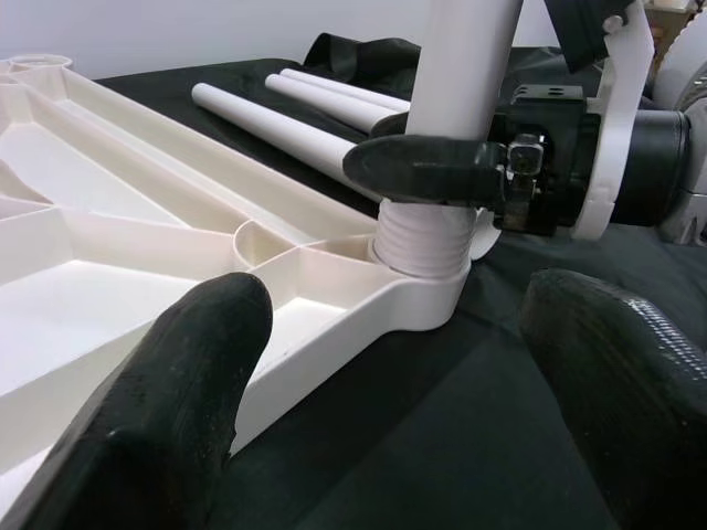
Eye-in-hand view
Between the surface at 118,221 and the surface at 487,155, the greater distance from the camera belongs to the surface at 118,221.
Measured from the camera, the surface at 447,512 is 15.0 cm away.
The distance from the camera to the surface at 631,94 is 15.1 cm.
